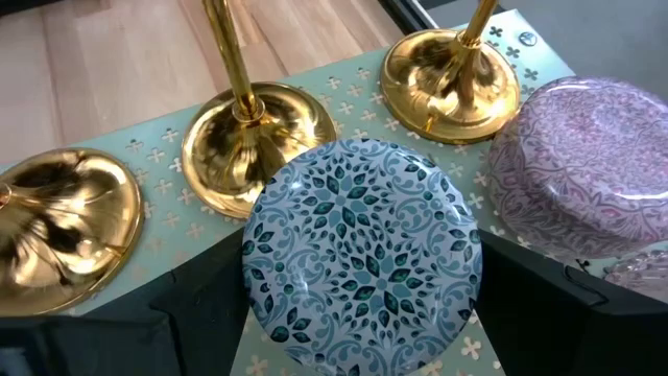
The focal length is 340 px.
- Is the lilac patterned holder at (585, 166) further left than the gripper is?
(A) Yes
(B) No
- (B) No
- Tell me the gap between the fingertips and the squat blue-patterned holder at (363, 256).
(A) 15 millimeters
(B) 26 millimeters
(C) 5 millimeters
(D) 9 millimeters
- (B) 26 millimeters
